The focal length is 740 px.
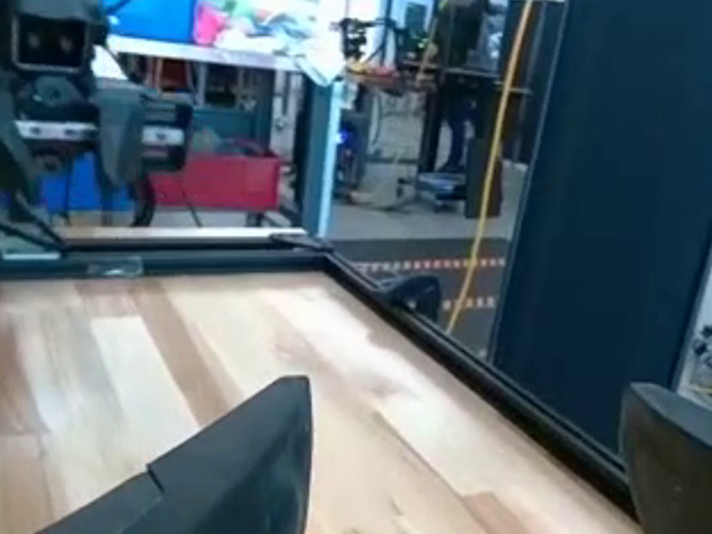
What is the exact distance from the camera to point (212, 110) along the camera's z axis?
3324 mm

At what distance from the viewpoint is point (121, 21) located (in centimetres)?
247.5

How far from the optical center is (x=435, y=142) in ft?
17.711

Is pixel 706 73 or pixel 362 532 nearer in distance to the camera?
pixel 362 532

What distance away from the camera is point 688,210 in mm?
1914

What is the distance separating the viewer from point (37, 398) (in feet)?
1.687

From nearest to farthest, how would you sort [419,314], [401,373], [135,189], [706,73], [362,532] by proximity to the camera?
[362,532], [135,189], [401,373], [419,314], [706,73]

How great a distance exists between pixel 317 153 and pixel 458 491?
272.5 cm

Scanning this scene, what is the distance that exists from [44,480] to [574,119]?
1.850 metres

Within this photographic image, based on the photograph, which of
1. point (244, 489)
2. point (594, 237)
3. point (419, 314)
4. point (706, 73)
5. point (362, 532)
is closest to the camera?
point (244, 489)

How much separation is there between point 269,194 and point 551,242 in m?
1.356

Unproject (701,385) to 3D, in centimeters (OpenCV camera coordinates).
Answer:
(142.6, 48.7, 291.5)

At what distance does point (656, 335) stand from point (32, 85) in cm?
189.5

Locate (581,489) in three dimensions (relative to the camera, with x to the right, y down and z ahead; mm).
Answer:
(150, 148, 473)

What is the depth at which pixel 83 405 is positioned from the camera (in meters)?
0.514

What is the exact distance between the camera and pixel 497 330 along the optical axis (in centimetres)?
225.0

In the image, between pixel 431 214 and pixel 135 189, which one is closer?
pixel 135 189

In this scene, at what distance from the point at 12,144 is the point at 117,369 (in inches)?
7.48

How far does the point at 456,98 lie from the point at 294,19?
2632mm

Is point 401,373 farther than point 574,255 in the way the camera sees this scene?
No

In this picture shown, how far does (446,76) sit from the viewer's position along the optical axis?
5257mm

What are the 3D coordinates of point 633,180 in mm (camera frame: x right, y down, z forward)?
(761, -236, 1965)

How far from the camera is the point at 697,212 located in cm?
190.7
